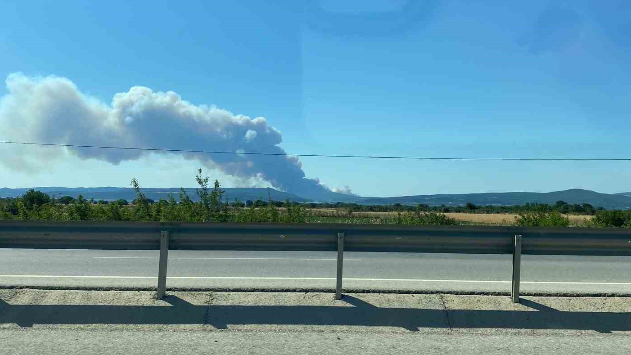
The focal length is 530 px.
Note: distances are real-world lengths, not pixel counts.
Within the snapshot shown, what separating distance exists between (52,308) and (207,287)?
2089 mm

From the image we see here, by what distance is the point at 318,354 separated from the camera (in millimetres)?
4891

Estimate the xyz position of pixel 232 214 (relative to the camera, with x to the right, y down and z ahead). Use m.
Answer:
(-4.00, 1.78, 25.65)

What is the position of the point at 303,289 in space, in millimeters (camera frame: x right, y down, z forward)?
(-166, 1560, 7442)

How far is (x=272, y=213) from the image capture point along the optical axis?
2519 centimetres

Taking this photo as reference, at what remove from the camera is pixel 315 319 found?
5908mm

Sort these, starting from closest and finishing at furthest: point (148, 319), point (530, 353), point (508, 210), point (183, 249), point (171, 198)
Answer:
point (530, 353), point (148, 319), point (183, 249), point (171, 198), point (508, 210)

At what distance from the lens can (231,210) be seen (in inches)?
1032

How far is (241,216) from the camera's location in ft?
81.4

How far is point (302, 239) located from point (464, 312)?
221 cm

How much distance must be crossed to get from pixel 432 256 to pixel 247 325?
8.31 meters

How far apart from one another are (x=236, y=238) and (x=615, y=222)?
31.0 meters

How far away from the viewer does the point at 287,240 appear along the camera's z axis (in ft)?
22.8

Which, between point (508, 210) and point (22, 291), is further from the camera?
point (508, 210)

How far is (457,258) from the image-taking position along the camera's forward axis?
42.8ft

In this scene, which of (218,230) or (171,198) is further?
(171,198)

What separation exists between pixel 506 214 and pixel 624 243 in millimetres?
74588

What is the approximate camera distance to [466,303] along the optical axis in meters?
6.32

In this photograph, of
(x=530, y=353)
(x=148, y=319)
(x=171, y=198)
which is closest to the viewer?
(x=530, y=353)

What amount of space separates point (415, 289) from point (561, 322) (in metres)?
2.53

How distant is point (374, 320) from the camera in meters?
5.89

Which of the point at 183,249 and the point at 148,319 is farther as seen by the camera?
the point at 183,249

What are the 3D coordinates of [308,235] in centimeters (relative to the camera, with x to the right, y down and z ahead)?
(-9, 76, 701)
